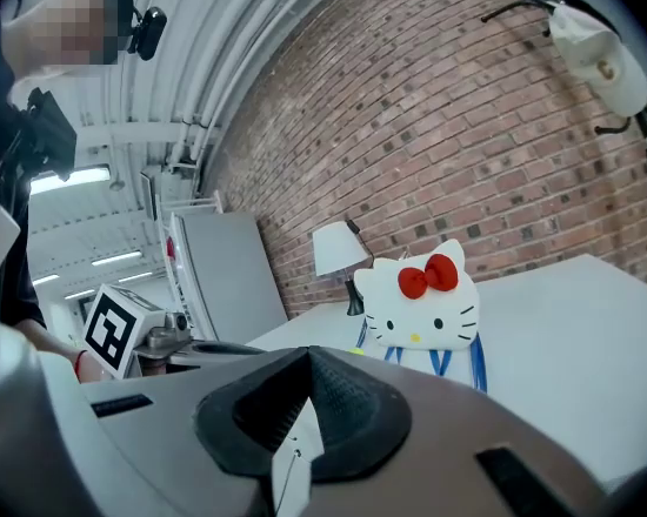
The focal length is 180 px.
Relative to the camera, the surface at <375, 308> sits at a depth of 37.9 centimeters.
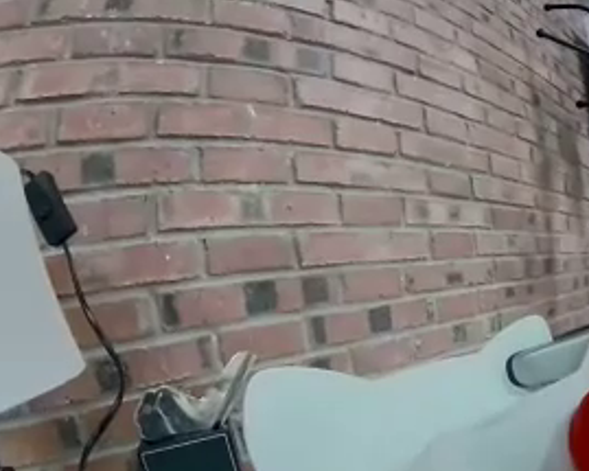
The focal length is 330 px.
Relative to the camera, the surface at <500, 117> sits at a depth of 68.5 centimeters.
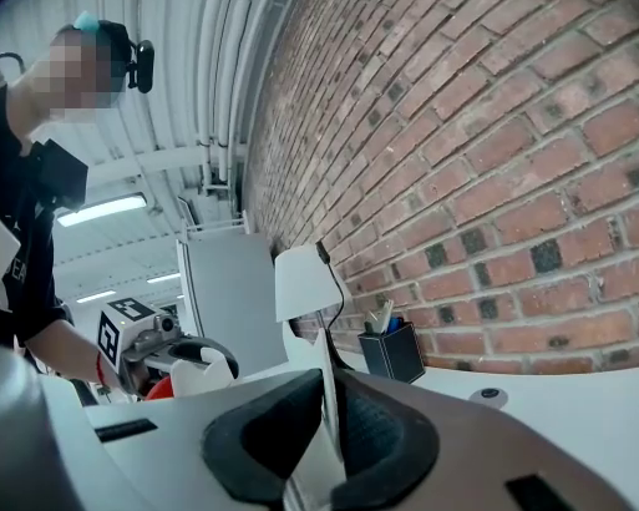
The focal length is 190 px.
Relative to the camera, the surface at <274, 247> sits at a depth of 134.9 centimeters.
